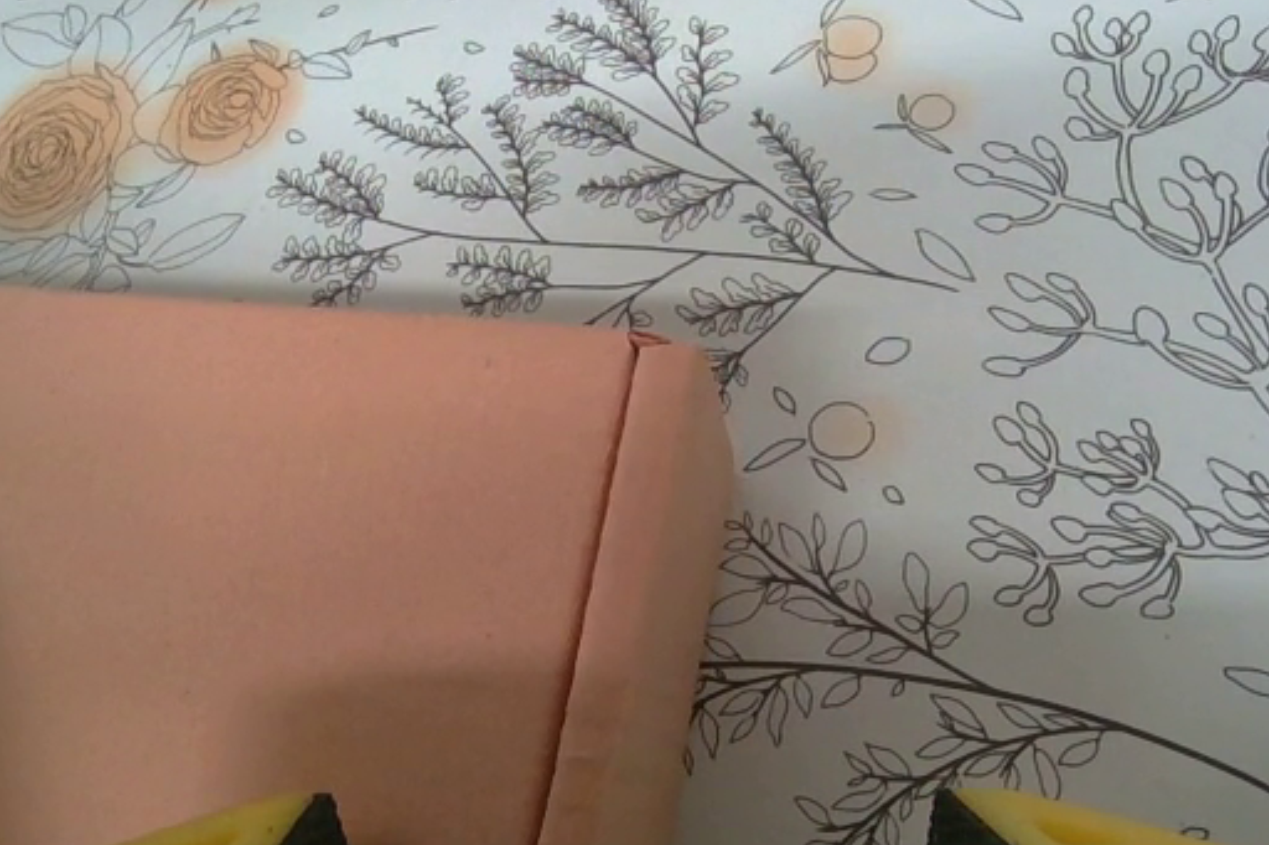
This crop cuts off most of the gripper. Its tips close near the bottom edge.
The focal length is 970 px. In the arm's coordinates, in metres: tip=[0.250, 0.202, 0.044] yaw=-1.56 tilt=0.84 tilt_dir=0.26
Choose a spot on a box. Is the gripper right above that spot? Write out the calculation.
Box: pixel (177, 558)
Where the gripper would land: (706, 840)
Error right in the picture ≈ -0.054 m
Error up in the picture ≈ 0.031 m
Picture right, in the arm's axes = (cos(yaw), sin(yaw)) = (cos(-1.56), sin(-1.56)) = (0.011, -1.000)
Picture up, in the arm's axes = (-sin(yaw), cos(yaw)) = (1.000, 0.011)
Move = error right × picture right + error up × picture up = -0.054 × (0.011, -1.000) + 0.031 × (1.000, 0.011) = (0.030, 0.054) m
Goal = tip + move = (0.250, 0.202) + (0.030, 0.054) = (0.280, 0.256) m
Distance to move = √(0.030² + 0.054²) = 0.062 m
Lined up (within 0.02 m)? 0.062 ≥ 0.02, so no
